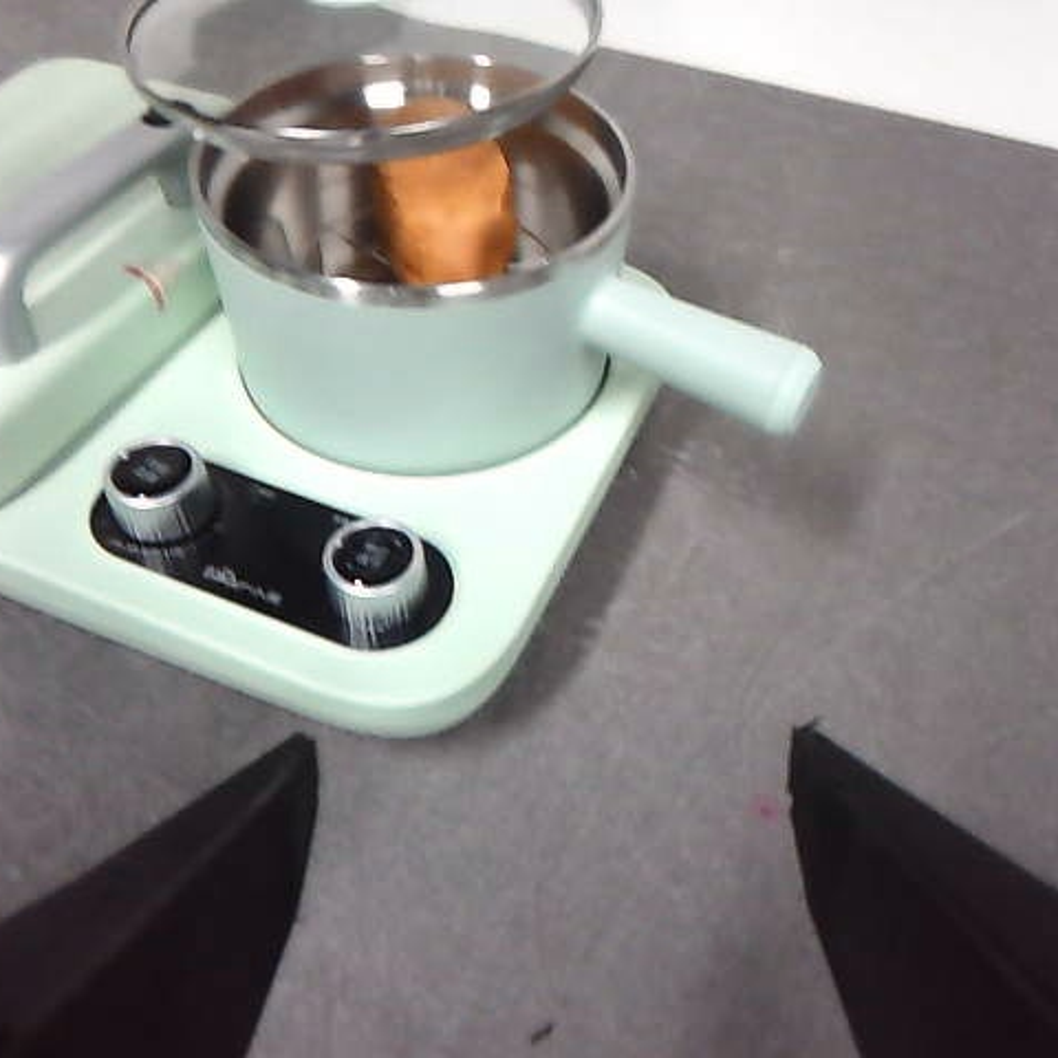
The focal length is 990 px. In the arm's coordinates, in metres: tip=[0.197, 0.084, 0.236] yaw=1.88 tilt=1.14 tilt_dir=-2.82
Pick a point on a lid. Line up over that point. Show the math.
Lid: pixel (364, 56)
Going straight down, the gripper lands: below the picture
Gap right in the picture: about -0.076 m
Gap up in the picture: about 0.346 m
Picture right, in the arm's axes = (cos(yaw), sin(yaw)) = (cos(1.88), sin(1.88)) = (-0.304, 0.953)
Picture up, in the arm's axes = (-sin(yaw), cos(yaw)) = (-0.953, -0.304)
Move = gap right * picture right + gap up * picture up = -0.076 * (-0.304, 0.953) + 0.346 * (-0.953, -0.304) = (-0.307, -0.178) m
New position = tip + move = (0.197, 0.084) + (-0.307, -0.178) = (-0.110, -0.094) m
Length of the move = sqrt((-0.307)^2 + (-0.178)^2) = 0.355 m
Lined up to begin with (within 0.02 m)? 0.355 >= 0.02, so no
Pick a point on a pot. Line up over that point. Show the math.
Pot: pixel (422, 364)
Going straight down, the gripper lands: below the picture
Gap right in the picture: about -0.044 m
Gap up in the picture: about 0.203 m
Picture right, in the arm's axes = (cos(yaw), sin(yaw)) = (cos(1.88), sin(1.88)) = (-0.304, 0.953)
Picture up, in the arm's axes = (-sin(yaw), cos(yaw)) = (-0.953, -0.304)
Move = gap right * picture right + gap up * picture up = -0.044 * (-0.304, 0.953) + 0.203 * (-0.953, -0.304) = (-0.180, -0.104) m
New position = tip + move = (0.197, 0.084) + (-0.180, -0.104) = (0.017, -0.020) m
Length of the move = sqrt((-0.180)^2 + (-0.104)^2) = 0.208 m
Lined up to begin with (within 0.02 m)? 0.208 >= 0.02, so no
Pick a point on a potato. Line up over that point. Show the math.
Potato: pixel (439, 212)
Going straight down, the gripper lands: below the picture
Gap right in the picture: about -0.041 m
Gap up in the picture: about 0.260 m
Picture right, in the arm's axes = (cos(yaw), sin(yaw)) = (cos(1.88), sin(1.88)) = (-0.304, 0.953)
Picture up, in the arm's axes = (-sin(yaw), cos(yaw)) = (-0.953, -0.304)
Move = gap right * picture right + gap up * picture up = -0.041 * (-0.304, 0.953) + 0.260 * (-0.953, -0.304) = (-0.235, -0.118) m
New position = tip + move = (0.197, 0.084) + (-0.235, -0.118) = (-0.038, -0.034) m
Length of the move = sqrt((-0.235)^2 + (-0.118)^2) = 0.263 m
Lined up to begin with (within 0.02 m)? 0.263 >= 0.02, so no
